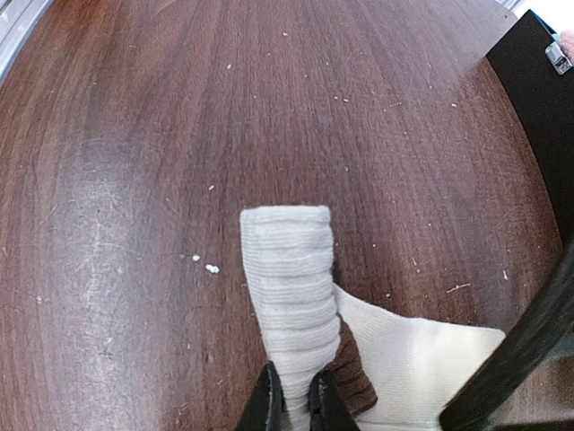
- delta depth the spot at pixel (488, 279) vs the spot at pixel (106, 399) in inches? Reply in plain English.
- By about 2.5 in.
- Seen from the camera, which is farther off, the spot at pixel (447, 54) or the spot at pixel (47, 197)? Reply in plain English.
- The more distant is the spot at pixel (447, 54).
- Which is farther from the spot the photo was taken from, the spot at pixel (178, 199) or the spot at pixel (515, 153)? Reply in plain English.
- My answer is the spot at pixel (515, 153).
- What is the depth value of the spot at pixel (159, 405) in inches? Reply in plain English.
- It's 3.3 in away.
